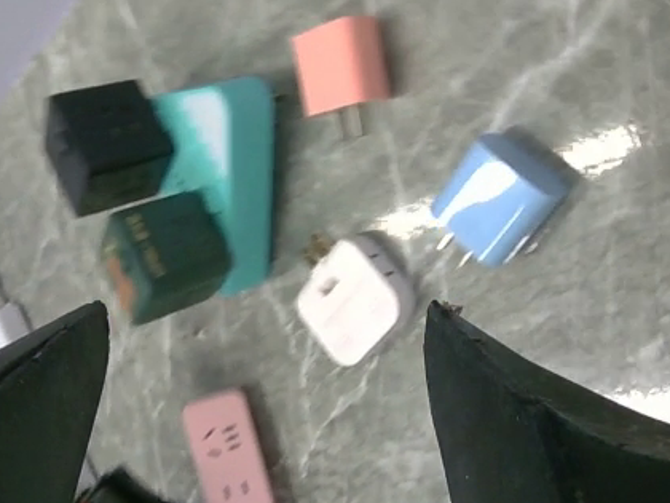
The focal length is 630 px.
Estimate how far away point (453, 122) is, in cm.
30.1
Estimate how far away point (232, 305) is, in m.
0.445
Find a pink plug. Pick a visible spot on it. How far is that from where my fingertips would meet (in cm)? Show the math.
Where the fingertips would meet: at (262, 320), depth ≈ 14.9 cm
Pink plug: at (340, 67), depth ≈ 30.8 cm
Ahead = object depth − fingertip depth = 30.8 − 14.9 = 15.9 cm
Right of the fingertips ≈ 3.3 cm
Down from the fingertips ≈ -10.4 cm
Distance = √(ahead² + right² + down²) = √(15.9² + 3.3² + (-10.4)²) = 19.3 cm
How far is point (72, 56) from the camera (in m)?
0.529
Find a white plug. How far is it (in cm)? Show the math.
Pixel: (353, 297)
Edges: (320, 259), (388, 337)
Size in the image = √((388 − 320)² + (337 − 259)²) = 103 px
Physical size ≈ 5.8 cm
Depth = focal length × physical size / size in the image = 630 × 5.8 / 103 = 35.5 cm
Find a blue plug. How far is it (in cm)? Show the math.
Pixel: (501, 195)
Edges: (459, 244), (540, 146)
Size in the image = √((540 − 459)² + (244 − 146)²) = 127 px
Physical size ≈ 5.6 cm
Depth = focal length × physical size / size in the image = 630 × 5.6 / 127 = 27.8 cm
